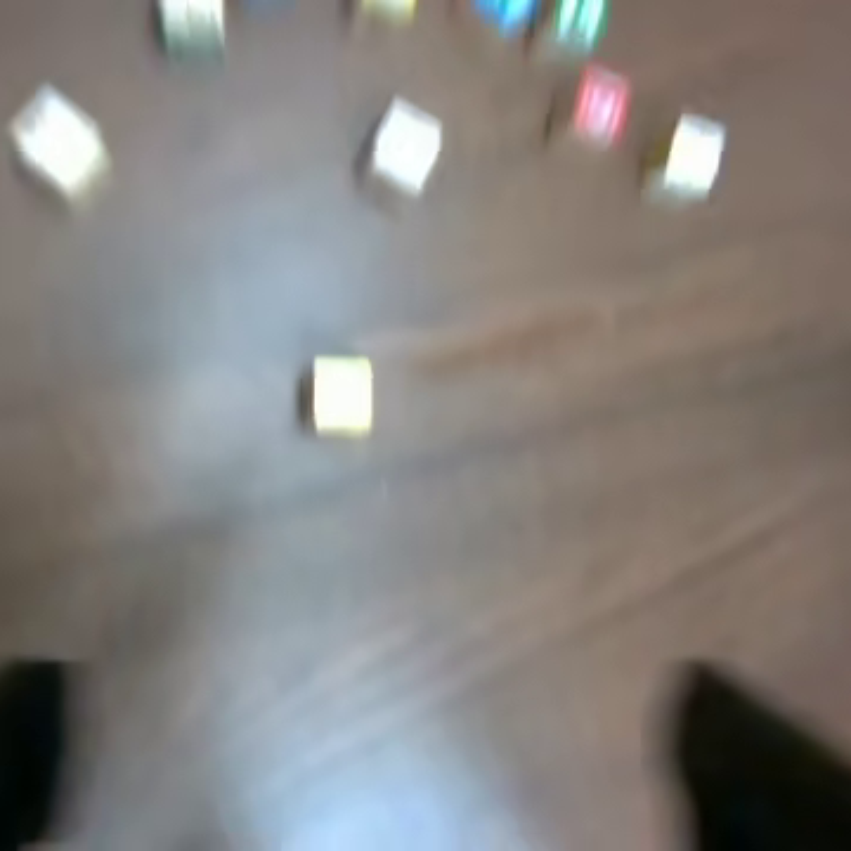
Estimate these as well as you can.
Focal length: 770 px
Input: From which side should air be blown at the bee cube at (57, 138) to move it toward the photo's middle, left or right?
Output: left
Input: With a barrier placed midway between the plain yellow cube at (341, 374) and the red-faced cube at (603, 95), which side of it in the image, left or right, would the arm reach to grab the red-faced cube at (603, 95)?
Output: right
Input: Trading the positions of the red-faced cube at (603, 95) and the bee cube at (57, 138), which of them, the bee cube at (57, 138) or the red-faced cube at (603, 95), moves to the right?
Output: the bee cube
